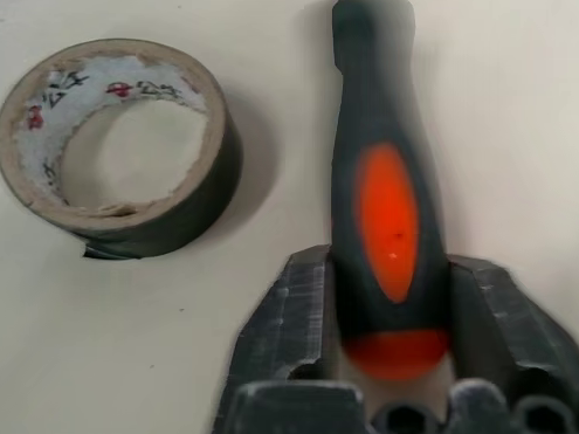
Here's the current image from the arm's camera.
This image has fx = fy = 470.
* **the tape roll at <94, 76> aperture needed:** 5.3 cm
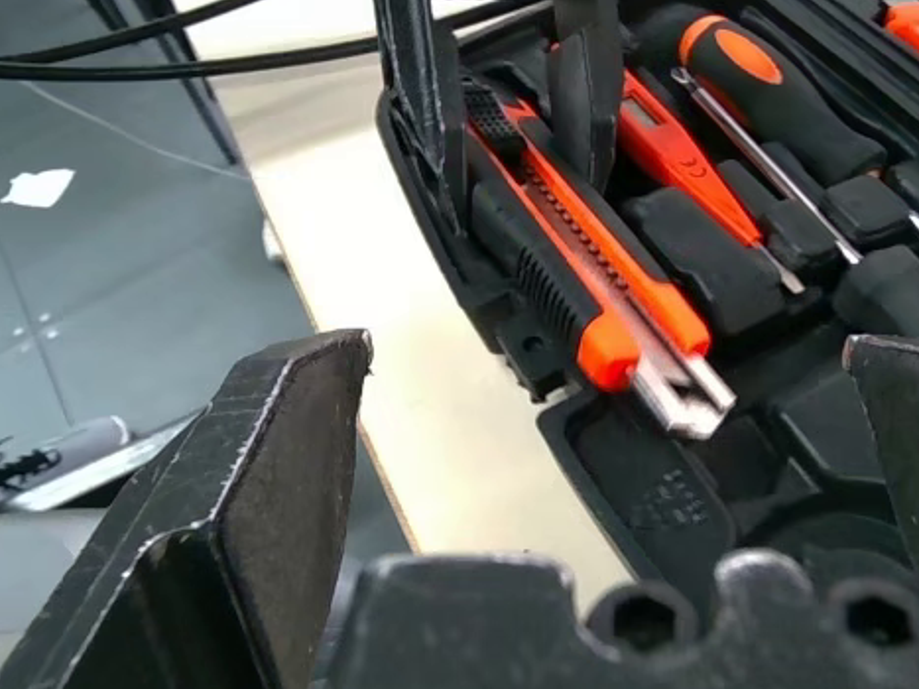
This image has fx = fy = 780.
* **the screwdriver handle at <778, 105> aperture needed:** 2.4 cm
